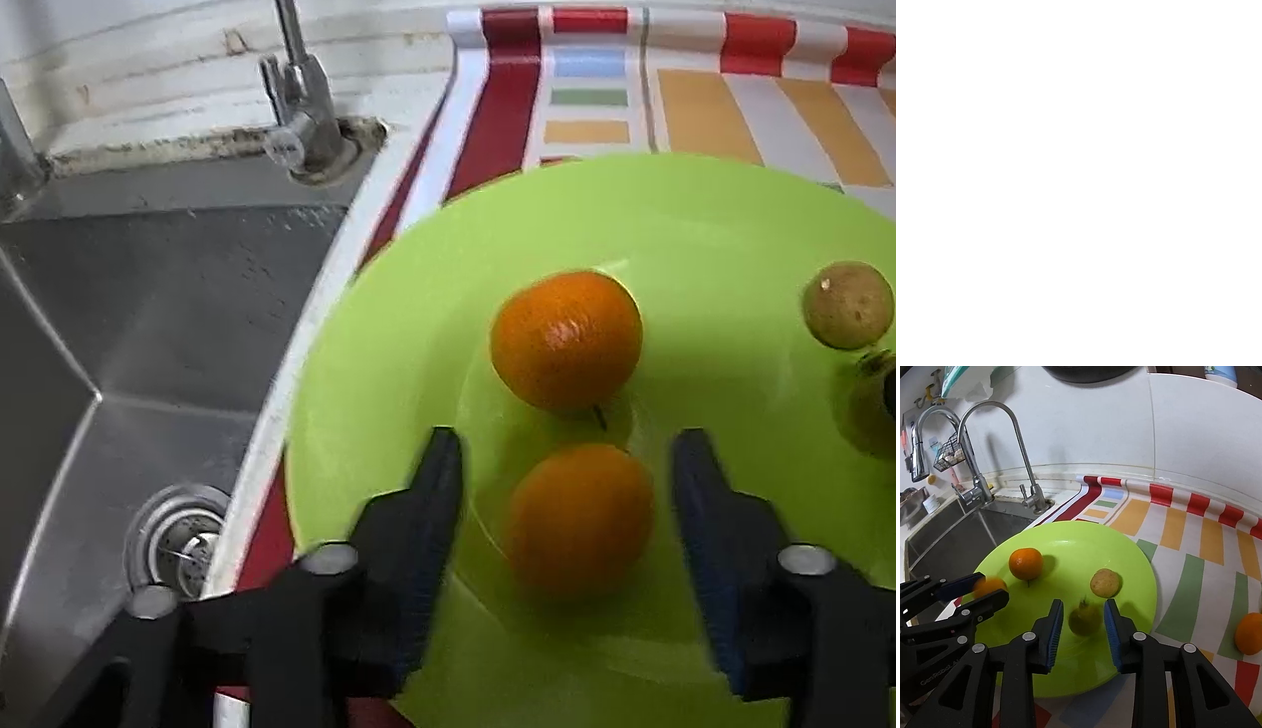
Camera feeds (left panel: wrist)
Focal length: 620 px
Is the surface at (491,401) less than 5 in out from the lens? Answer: no
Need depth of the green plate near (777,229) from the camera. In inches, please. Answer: Looks like 7.7 in.
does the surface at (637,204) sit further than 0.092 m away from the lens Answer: yes
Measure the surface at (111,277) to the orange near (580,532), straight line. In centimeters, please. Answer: My estimate is 36.9 cm.
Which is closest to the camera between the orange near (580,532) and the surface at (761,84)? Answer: The nearer one is the orange near (580,532).
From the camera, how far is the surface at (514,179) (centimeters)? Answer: 22.1 cm from the camera.
